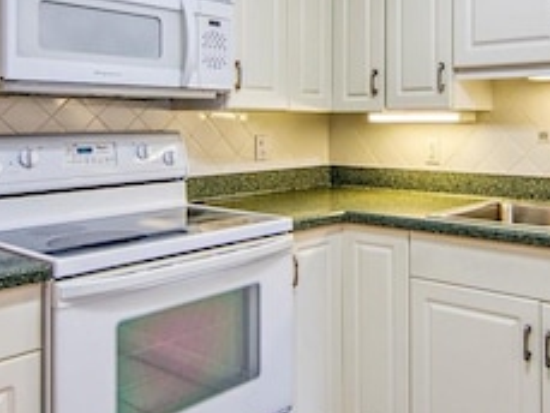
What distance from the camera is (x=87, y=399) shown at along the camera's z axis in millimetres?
1729

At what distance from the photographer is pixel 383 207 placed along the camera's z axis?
2407 mm

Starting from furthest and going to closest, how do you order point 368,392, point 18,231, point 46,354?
point 368,392 > point 18,231 > point 46,354

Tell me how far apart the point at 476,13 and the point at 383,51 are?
445 mm

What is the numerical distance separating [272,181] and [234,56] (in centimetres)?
74

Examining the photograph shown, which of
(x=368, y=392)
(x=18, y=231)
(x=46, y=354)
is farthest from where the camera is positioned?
(x=368, y=392)

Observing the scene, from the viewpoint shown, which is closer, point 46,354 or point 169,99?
point 46,354

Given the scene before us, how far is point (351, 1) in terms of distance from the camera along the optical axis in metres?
2.66

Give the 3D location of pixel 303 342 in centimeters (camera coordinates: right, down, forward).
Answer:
(12, 45, 234)

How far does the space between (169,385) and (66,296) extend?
1.43 ft

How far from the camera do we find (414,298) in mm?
2210

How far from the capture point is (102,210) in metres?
2.27

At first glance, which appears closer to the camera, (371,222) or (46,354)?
(46,354)

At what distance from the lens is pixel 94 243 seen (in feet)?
6.11

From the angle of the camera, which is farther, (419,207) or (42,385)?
(419,207)

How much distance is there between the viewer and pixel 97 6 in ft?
6.31

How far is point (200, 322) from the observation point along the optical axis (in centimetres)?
197

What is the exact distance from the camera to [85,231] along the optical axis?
2036mm

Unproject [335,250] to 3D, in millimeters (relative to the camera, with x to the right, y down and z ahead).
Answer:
(229, 146, 2376)

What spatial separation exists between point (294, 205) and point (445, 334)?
2.49ft

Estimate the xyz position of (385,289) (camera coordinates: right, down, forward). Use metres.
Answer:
(0.40, 0.27, 2.29)

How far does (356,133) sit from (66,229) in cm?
146

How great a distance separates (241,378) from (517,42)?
56.3 inches
